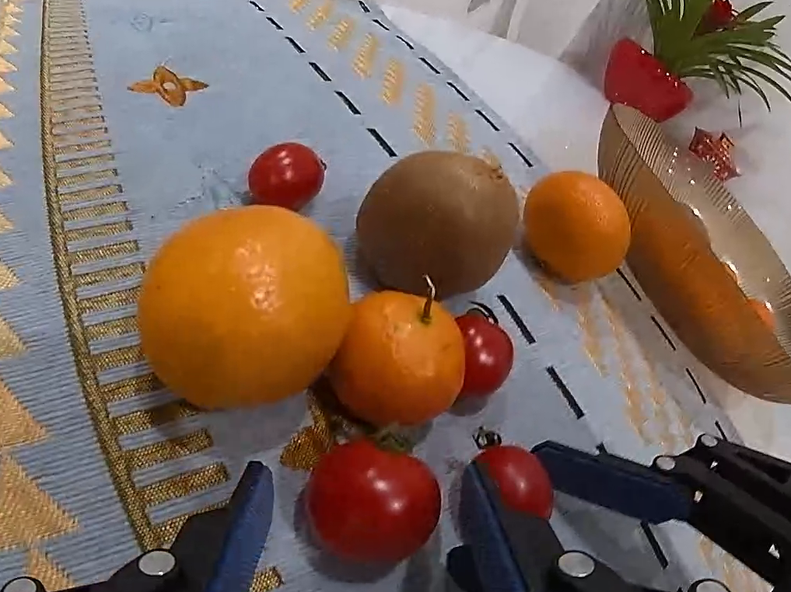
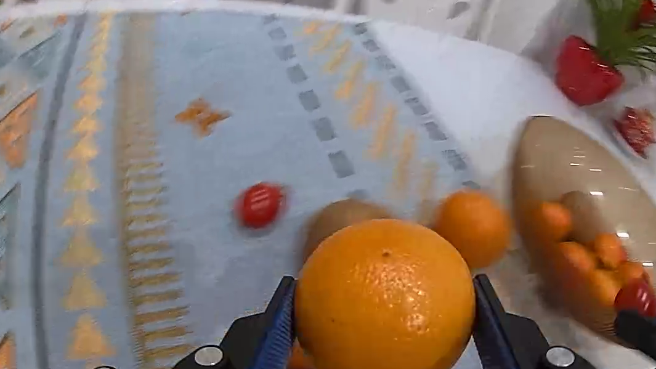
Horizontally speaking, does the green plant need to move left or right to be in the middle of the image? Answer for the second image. left
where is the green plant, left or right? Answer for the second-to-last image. right
